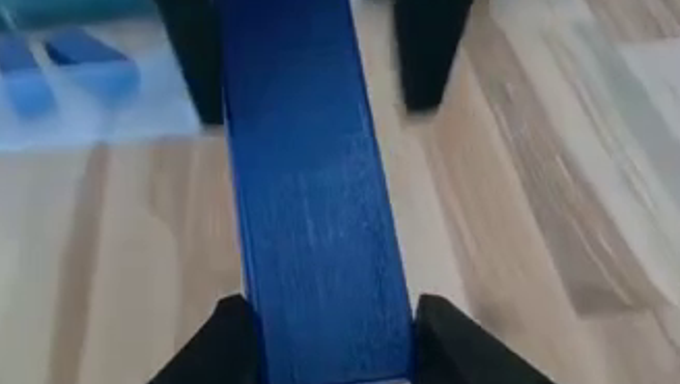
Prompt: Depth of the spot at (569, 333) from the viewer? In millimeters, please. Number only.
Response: 301

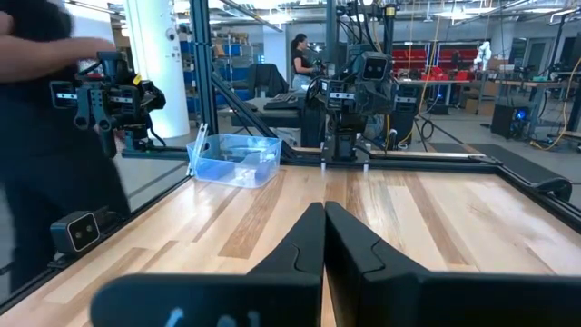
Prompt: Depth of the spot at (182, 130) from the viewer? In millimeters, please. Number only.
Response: 4031

